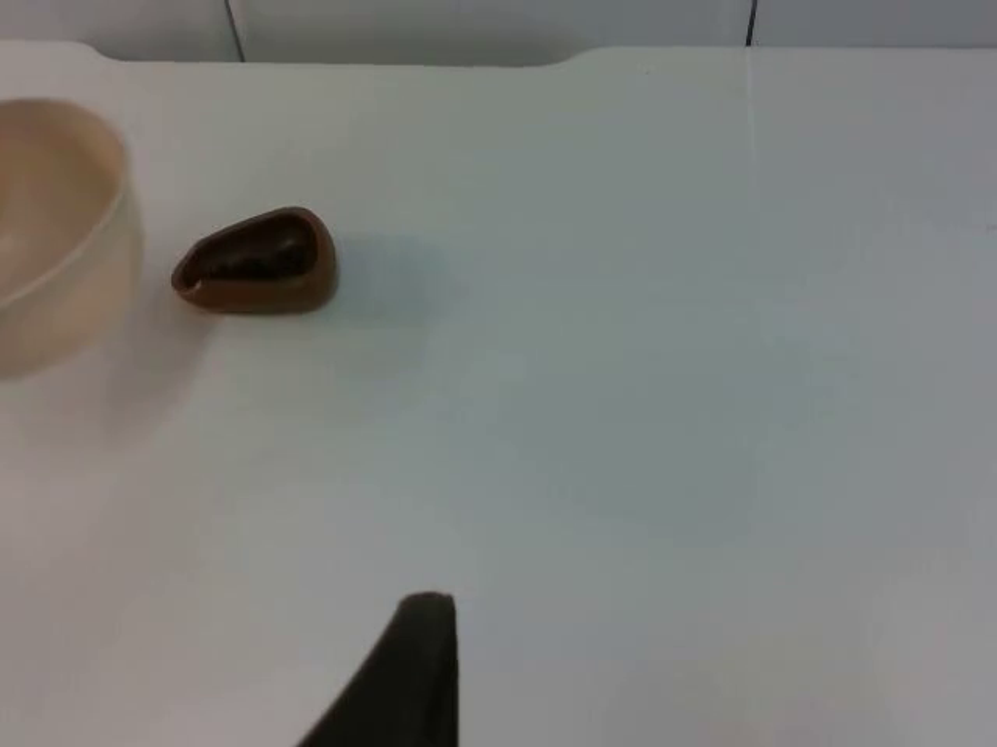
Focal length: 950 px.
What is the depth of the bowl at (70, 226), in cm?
43.1
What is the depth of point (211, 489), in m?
0.476
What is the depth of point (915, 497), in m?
0.448
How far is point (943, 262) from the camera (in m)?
0.550
